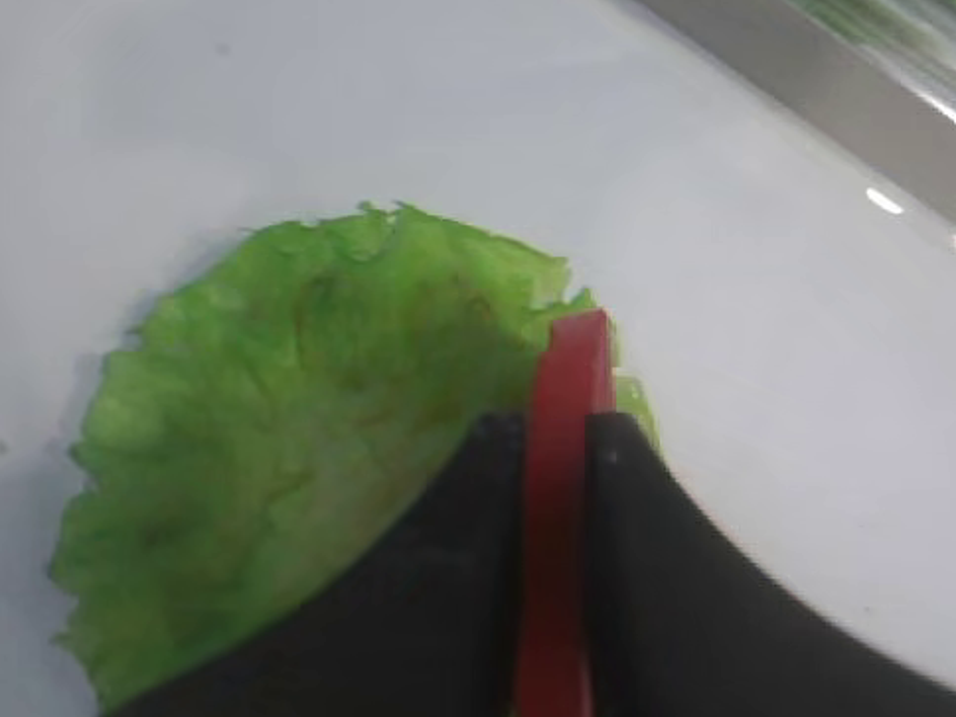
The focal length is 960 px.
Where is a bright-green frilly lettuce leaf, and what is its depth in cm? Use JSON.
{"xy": [305, 439], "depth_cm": 18.5}
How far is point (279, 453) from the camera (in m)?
0.184
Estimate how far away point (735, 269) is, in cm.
22.5
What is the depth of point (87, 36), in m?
0.209
